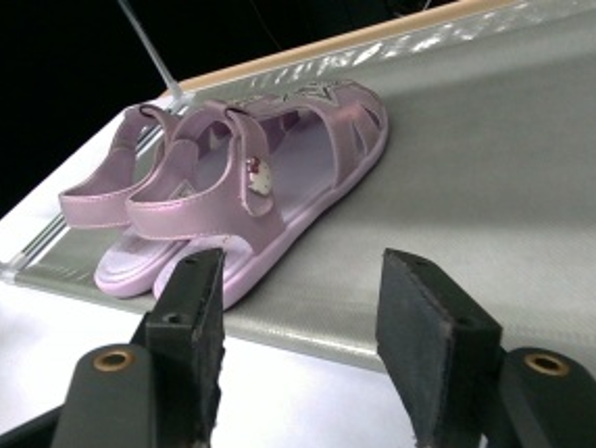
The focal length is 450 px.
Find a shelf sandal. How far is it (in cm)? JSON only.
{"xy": [263, 192], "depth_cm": 19.2}
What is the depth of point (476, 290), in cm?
15.9
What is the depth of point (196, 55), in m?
1.471
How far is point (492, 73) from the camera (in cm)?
24.9
